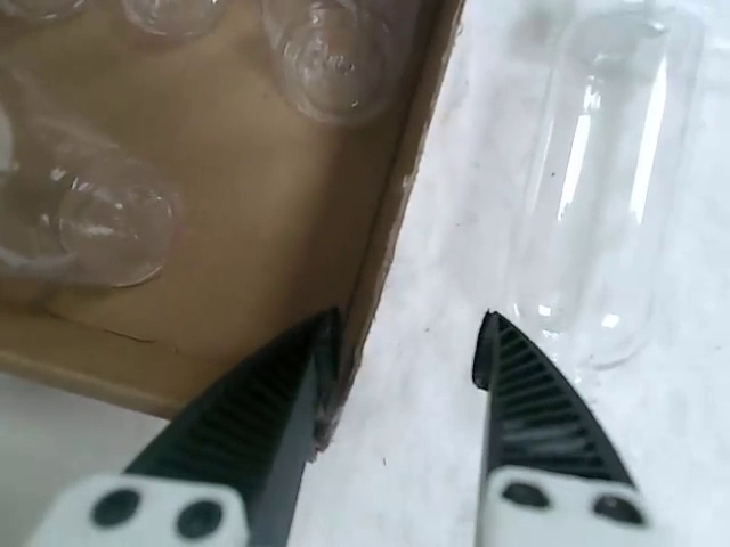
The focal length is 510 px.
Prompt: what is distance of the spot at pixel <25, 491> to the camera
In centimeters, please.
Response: Roughly 16.9 cm

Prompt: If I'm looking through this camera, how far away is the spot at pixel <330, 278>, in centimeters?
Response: Roughly 17.9 cm

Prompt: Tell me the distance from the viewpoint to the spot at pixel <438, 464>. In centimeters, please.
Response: Roughly 17.8 cm

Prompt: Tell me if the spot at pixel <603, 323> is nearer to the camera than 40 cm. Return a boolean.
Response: True

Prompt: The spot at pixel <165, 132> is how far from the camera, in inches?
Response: Roughly 7.1 in

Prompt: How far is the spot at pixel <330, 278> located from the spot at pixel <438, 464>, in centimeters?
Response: Roughly 7.4 cm

